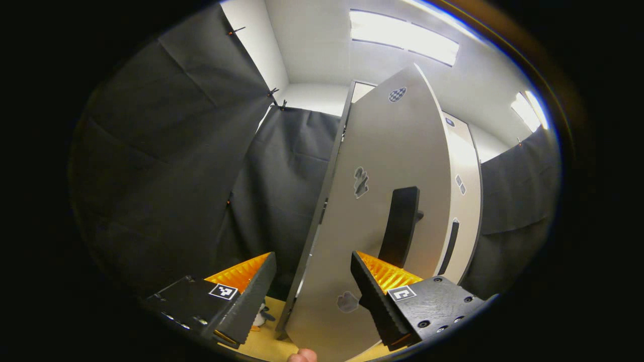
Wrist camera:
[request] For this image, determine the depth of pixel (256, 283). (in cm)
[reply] 8cm
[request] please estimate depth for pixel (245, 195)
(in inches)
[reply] 33in
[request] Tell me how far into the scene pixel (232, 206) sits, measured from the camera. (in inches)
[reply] 32in
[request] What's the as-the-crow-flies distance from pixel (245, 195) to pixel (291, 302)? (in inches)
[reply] 28in
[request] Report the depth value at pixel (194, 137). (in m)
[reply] 0.51m
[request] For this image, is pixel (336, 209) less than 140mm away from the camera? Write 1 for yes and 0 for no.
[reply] 0
